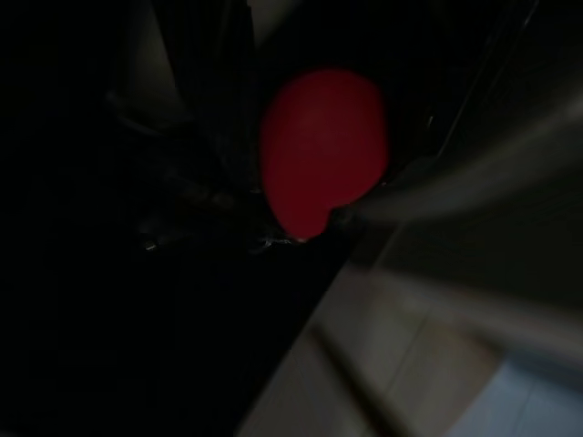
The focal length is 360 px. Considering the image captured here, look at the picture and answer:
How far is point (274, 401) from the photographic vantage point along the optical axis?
85.9cm

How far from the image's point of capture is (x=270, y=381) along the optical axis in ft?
2.78

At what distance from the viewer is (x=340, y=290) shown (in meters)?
0.91

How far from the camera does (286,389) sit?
0.87 metres

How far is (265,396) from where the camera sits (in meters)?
0.85

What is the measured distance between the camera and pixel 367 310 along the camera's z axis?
0.94 meters

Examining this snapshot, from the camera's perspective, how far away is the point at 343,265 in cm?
91.7

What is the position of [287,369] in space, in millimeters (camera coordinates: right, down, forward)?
(-15, 351, 869)

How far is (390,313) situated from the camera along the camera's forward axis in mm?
977

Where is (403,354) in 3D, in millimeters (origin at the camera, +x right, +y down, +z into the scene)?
(305, 367, 1008)

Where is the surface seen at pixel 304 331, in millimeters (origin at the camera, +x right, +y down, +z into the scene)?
(27, 265, 882)

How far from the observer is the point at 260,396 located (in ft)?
2.75
